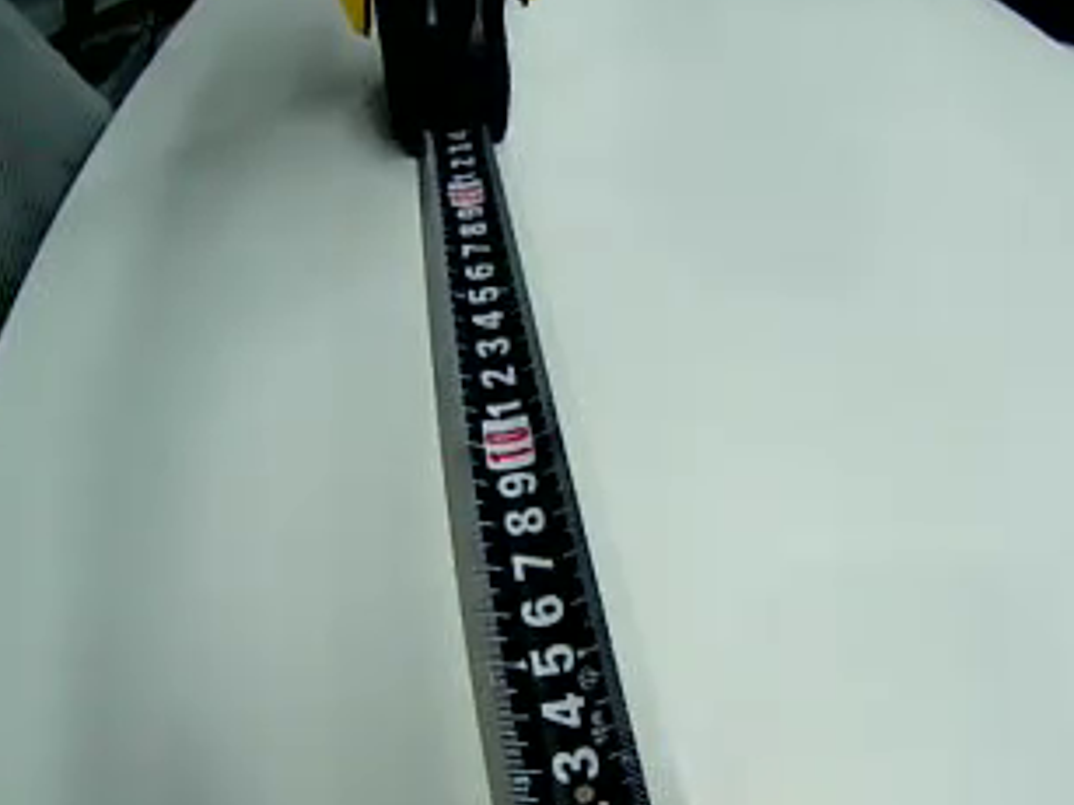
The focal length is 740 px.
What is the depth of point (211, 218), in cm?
23.3
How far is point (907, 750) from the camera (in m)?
0.134
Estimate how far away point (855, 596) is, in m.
0.152
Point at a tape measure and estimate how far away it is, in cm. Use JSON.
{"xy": [543, 670], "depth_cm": 13.4}
